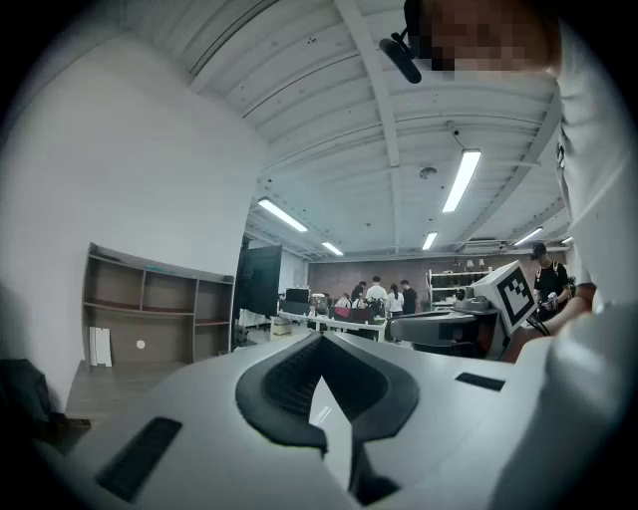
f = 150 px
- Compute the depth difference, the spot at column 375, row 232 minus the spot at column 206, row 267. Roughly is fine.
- Approximately 3.0 m.
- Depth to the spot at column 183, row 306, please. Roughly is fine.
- Depth: 0.7 m.
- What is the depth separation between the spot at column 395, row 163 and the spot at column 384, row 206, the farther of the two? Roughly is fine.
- The spot at column 384, row 206 sits 1.2 m further back.
